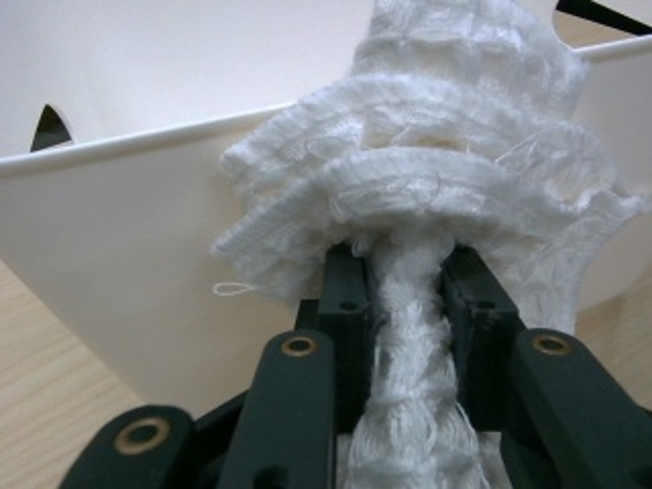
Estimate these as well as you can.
distance from camera to the cloth @ <461, 153>, in centimeters? Answer: Approx. 9 cm.
Tell me the distance from the camera to the spot at pixel <373, 111>. I need it in centimeters. Answer: Approx. 9 cm.
Could you estimate how far the spot at pixel <377, 388> is from the camera, in centimeters? Answer: Approx. 8 cm.
how far away is the spot at pixel <386, 331> from the camera in this shot
I need it in centimeters. Answer: Approx. 9 cm.
Depth of the spot at pixel <227, 349> from the viewer, in centimeters? Answer: Approx. 16 cm.
Which is further off, the spot at pixel <245, 123> or the spot at pixel <514, 422>? Answer: The spot at pixel <245, 123>.
